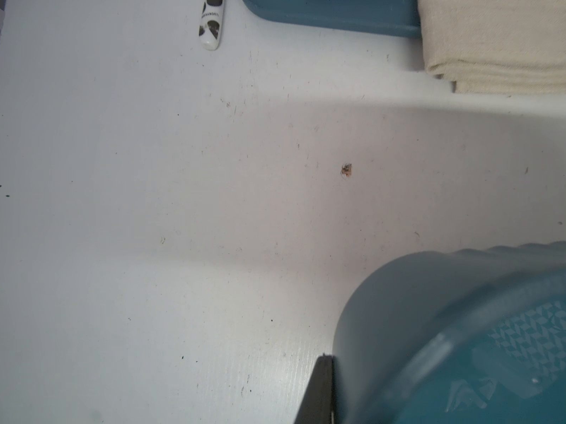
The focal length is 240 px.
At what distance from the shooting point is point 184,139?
22.7 centimetres

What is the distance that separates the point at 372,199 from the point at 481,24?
0.145 meters

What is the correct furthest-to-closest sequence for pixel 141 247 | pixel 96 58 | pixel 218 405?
pixel 96 58
pixel 141 247
pixel 218 405

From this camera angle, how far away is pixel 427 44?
168 mm

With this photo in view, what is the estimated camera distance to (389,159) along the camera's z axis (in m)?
0.189

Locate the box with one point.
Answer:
[423, 312]

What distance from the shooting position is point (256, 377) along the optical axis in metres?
0.194

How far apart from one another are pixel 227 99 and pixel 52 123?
0.169 m

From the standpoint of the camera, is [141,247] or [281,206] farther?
[141,247]

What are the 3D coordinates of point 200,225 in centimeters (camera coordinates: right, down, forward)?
(-6.9, 1.2, 21.6)

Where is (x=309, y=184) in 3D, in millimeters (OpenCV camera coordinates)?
(23, -21, 200)

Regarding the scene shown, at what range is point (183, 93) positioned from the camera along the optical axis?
23.3 centimetres

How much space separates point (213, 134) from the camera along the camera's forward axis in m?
0.222

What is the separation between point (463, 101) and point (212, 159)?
21.8cm

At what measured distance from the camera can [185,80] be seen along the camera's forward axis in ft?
0.766

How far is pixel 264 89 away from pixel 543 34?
217 millimetres

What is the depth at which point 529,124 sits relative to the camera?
0.170 meters

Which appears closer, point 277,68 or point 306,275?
point 306,275
